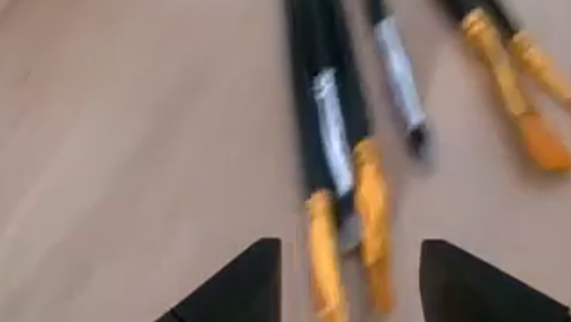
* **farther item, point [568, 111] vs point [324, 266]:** point [568, 111]
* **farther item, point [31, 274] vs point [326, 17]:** point [326, 17]
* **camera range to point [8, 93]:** 174 mm
